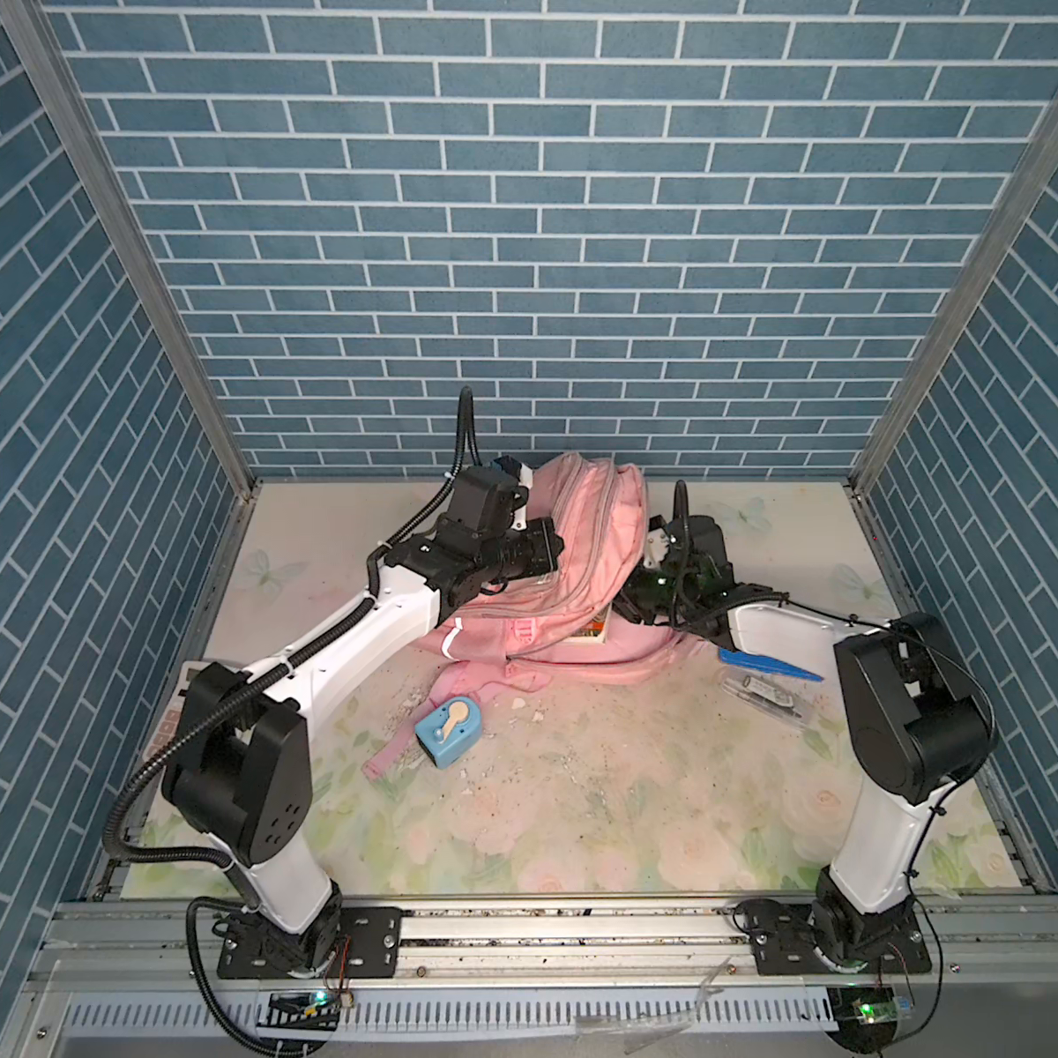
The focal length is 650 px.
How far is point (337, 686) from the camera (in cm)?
51.0
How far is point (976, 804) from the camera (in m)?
0.870
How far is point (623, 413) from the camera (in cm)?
115.0
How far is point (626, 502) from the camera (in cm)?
87.6
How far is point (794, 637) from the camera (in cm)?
63.1
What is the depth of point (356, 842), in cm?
82.8
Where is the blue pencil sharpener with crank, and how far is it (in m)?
(452, 727), 0.847 m
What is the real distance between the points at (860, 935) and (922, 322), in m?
0.875
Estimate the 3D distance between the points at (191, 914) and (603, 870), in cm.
46.7
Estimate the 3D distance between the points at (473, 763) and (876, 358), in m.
0.906
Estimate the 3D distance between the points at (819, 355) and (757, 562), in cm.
35.5
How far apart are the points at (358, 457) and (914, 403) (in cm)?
99.9
